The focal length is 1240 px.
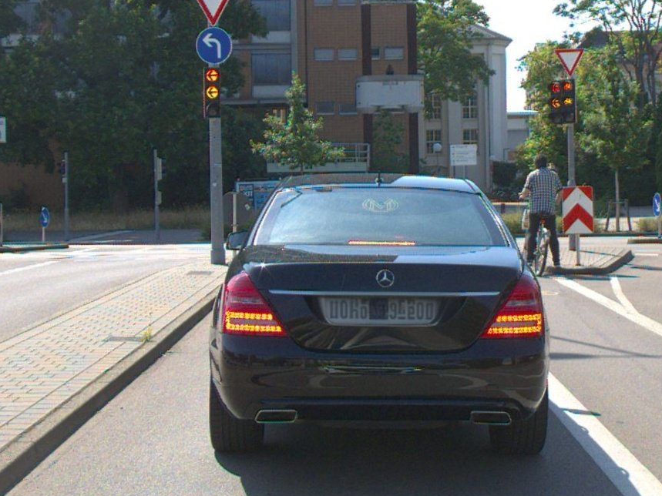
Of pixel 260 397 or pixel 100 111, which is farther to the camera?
pixel 100 111

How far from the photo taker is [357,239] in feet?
20.8

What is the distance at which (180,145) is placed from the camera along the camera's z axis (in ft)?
197

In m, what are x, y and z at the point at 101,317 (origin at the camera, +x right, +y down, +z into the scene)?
(-2.31, 0.66, 12.69)

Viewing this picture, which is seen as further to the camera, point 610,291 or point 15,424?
point 610,291

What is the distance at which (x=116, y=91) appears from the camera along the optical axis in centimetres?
6010

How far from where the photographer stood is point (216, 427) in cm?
778

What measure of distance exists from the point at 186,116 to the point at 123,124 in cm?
313

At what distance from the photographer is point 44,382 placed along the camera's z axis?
28.6 ft

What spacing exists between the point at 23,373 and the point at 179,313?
3975mm

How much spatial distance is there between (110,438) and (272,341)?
1797 mm

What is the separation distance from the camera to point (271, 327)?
6046mm

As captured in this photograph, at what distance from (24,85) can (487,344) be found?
2079 inches

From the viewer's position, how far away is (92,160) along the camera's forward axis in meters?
59.0

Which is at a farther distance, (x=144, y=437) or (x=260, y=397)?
(x=144, y=437)

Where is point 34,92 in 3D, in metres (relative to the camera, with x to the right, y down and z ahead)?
(-13.51, -6.76, 57.04)

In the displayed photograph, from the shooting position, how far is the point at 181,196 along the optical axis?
6925 cm

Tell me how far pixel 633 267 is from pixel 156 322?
11174mm

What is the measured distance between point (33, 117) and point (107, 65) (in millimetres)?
4141

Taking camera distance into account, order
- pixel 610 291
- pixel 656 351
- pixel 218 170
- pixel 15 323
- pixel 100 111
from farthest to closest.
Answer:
pixel 218 170 → pixel 100 111 → pixel 610 291 → pixel 15 323 → pixel 656 351

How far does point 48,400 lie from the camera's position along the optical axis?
794cm

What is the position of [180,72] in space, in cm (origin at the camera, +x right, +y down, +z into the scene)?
(-728, -811, 6021)

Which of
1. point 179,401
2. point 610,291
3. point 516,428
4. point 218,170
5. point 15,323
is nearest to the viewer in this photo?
point 516,428
